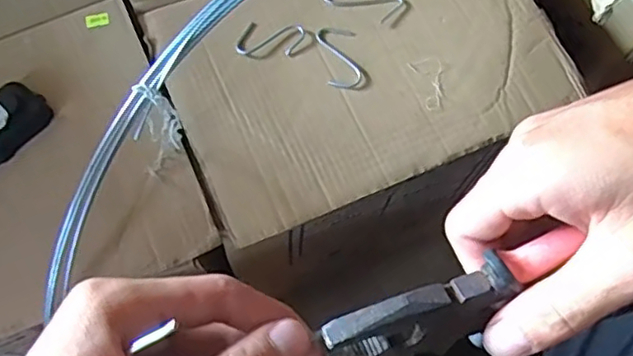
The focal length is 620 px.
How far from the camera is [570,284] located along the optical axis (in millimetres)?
213

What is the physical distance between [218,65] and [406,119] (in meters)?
0.18

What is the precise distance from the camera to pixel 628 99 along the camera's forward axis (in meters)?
0.21

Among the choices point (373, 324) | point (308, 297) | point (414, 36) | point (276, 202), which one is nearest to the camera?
point (373, 324)

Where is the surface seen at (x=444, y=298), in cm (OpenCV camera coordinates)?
(4.7, 4.4, 22.7)

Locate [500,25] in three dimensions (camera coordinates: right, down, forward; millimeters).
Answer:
(179, -148, 602)

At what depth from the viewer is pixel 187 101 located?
56.3 cm

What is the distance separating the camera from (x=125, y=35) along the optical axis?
585 mm

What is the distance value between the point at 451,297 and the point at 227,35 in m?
0.42

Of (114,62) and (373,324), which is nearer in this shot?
(373,324)

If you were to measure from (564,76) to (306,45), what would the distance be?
0.815 feet

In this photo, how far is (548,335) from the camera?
0.723 feet

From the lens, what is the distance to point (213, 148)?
0.55 meters

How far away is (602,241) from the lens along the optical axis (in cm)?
20.7

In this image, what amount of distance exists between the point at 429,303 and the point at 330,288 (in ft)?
2.03

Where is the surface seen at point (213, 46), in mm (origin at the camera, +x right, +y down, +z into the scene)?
(-97, -124, 582)

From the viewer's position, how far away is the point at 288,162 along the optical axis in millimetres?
545

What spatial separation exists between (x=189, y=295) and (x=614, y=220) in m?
0.15

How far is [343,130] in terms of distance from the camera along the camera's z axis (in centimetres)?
55.7

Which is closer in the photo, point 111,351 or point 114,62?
point 111,351

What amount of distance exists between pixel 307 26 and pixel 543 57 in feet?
0.75

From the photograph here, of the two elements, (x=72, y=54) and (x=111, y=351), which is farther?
(x=72, y=54)

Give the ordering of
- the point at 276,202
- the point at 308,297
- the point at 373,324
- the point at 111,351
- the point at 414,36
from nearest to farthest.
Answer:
the point at 111,351
the point at 373,324
the point at 276,202
the point at 414,36
the point at 308,297
